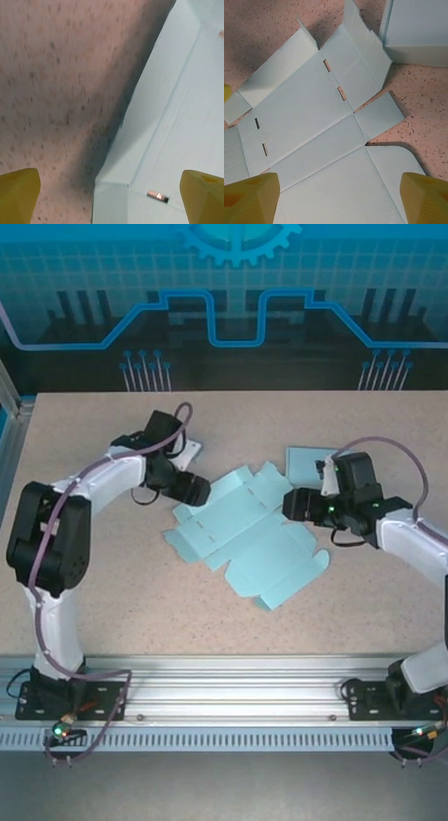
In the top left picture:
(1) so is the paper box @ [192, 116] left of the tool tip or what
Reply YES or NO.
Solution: NO.
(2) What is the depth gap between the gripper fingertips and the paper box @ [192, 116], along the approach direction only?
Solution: 6.8cm.
